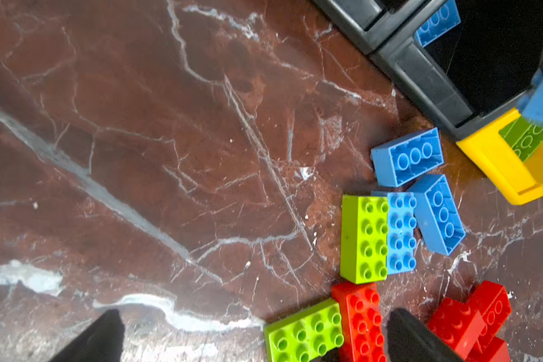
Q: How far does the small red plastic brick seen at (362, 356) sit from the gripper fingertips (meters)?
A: 0.175 m
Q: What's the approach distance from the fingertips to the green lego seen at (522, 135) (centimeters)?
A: 20.6 cm
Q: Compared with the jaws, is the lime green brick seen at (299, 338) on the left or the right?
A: right
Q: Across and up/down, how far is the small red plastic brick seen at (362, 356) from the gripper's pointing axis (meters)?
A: right 0.085 m, down 0.136 m
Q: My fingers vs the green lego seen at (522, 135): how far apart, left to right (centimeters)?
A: right 27.5 cm
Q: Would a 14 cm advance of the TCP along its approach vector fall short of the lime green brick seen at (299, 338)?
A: no
